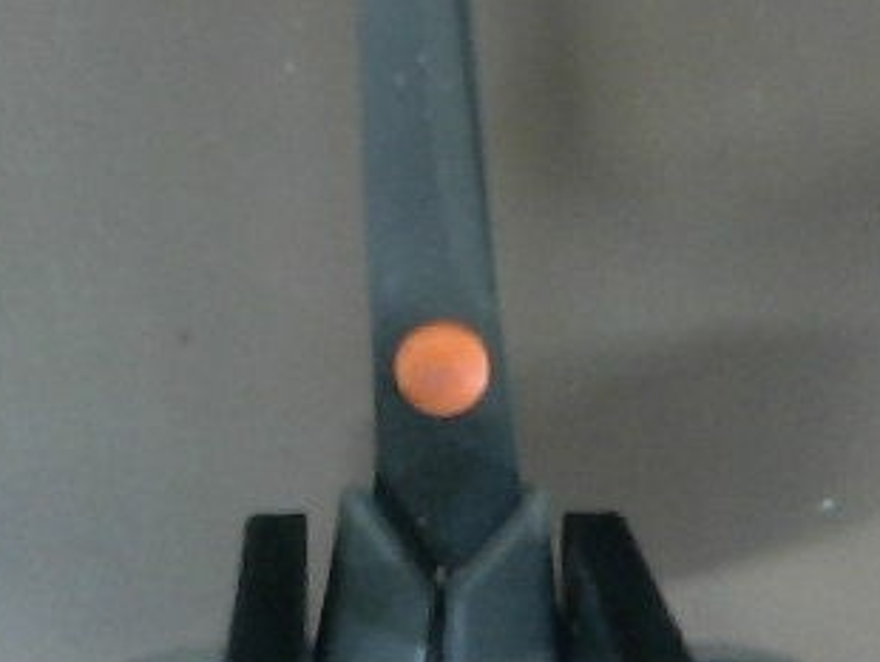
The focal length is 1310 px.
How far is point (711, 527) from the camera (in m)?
0.167
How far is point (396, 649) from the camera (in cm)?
13.9
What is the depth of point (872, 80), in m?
0.154
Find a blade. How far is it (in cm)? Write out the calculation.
Location: (447, 475)
Edge pixels: (360, 67), (470, 55)
Span in pixels = √((470 − 360)² + (67 − 55)²) = 111 px
Actual span ≈ 1.2 cm
Depth = focal length × actual span / span in pixels = 1310 × 1.2 / 111 = 14.2 cm
